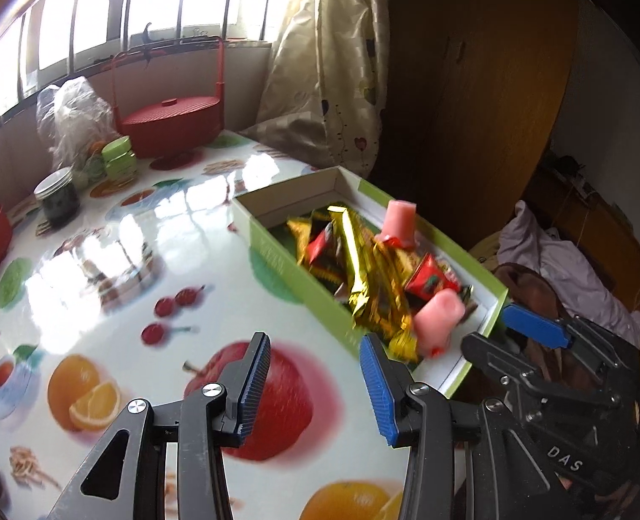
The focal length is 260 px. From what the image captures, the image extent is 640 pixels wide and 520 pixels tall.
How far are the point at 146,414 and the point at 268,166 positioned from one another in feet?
1.177

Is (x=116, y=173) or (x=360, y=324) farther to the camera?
(x=116, y=173)

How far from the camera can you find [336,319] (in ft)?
0.567

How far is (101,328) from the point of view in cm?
15.0

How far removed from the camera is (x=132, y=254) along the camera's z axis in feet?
0.689

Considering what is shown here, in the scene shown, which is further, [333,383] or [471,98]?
[471,98]

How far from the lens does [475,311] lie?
8.59 inches

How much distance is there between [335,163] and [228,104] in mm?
355

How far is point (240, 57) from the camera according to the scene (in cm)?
54.7

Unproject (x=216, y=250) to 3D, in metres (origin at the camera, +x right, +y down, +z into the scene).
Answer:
(-0.097, -0.010, 0.231)

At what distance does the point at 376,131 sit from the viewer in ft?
2.163

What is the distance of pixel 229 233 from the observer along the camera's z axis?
248 mm

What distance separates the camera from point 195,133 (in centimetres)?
38.9

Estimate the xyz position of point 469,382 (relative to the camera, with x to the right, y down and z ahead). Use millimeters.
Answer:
(123, 98, 169)

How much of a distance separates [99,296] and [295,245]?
196 mm

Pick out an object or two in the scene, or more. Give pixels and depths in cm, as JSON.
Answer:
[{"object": "box", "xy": [281, 261], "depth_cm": 19.9}]

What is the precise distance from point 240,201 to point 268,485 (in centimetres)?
23.3
